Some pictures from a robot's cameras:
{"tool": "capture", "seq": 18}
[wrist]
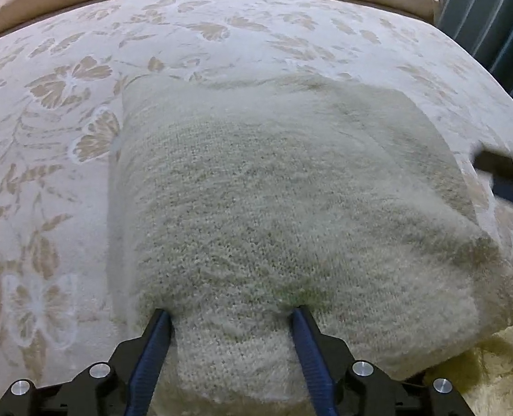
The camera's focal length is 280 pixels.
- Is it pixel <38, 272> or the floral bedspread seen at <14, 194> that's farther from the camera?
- The floral bedspread seen at <14, 194> is the farther one.
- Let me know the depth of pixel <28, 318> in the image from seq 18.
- About 136 mm from the camera.
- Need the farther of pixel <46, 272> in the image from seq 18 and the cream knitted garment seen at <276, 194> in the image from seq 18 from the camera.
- I think pixel <46, 272> in the image from seq 18.
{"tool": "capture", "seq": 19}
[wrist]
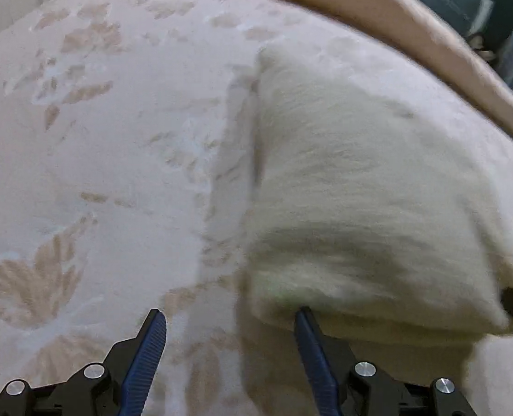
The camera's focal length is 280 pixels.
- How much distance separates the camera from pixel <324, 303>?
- Estimated at 115 mm.
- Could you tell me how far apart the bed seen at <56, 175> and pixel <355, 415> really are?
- Just about 209 mm.
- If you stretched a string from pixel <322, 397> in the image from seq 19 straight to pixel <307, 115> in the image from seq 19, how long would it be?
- I'd say 146 mm.
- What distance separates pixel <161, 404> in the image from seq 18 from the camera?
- 91 mm.
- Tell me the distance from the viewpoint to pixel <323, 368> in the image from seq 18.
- Looks like 73 mm.
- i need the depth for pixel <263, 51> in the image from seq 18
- I'd say 360 mm.
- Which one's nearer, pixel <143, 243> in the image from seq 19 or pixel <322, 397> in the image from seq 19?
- It looks like pixel <322, 397> in the image from seq 19 is nearer.
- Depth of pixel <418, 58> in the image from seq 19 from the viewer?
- Depth: 669 mm.
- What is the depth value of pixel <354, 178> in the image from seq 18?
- Roughly 146 mm.
